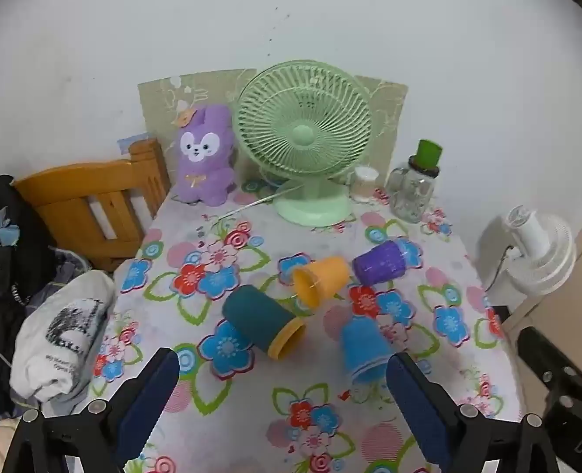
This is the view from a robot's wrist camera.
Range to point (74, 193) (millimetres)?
596 millimetres.
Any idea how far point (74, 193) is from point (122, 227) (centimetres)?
19.5 centimetres.
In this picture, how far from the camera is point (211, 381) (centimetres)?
31.2 centimetres.
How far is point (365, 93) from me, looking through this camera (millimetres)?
342 millimetres.
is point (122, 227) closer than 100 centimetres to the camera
Yes.
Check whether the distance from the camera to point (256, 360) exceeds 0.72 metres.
No.
